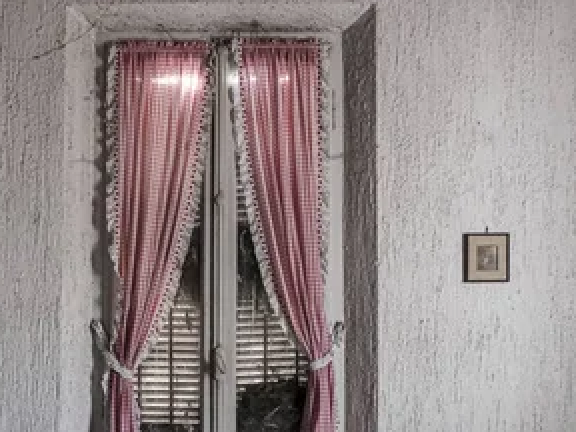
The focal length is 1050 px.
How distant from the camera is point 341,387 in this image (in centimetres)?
396

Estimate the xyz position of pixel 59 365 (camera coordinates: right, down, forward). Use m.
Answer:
(-0.83, 0.54, 3.73)

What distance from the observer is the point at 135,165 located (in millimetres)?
3938

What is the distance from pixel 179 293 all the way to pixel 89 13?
1.11 m

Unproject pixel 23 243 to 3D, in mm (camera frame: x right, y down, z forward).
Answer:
(-965, 98, 3765)

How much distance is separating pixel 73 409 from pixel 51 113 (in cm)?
109

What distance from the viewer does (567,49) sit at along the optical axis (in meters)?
3.93

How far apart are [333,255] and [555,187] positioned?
847 millimetres

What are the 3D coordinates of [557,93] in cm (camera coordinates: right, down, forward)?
(98, -45, 391)

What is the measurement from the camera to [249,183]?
3975 millimetres

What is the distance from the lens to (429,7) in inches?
154

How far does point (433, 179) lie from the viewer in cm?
387

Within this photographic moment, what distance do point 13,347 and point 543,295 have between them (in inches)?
75.9

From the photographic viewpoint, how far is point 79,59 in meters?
3.93

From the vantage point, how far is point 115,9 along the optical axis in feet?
12.7

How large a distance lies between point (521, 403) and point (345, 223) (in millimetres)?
917

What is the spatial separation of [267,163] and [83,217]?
28.6 inches

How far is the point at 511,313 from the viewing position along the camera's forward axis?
3849 mm
